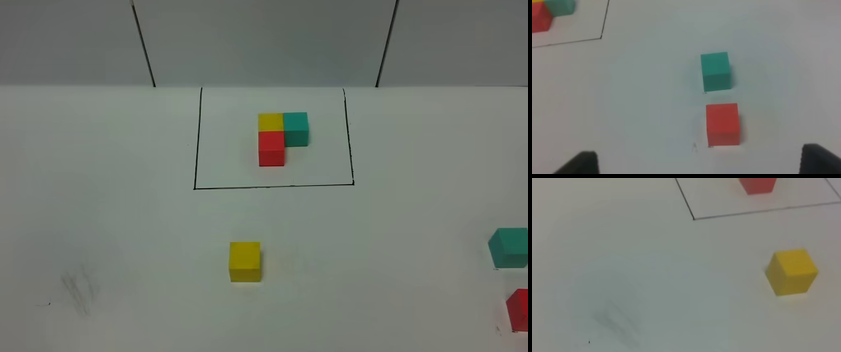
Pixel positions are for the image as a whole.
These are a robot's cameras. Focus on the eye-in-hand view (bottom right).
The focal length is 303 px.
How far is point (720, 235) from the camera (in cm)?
43.1
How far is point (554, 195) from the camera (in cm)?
49.1
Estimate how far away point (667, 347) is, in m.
0.332
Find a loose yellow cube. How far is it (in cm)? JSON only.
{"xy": [792, 272], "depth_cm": 34.9}
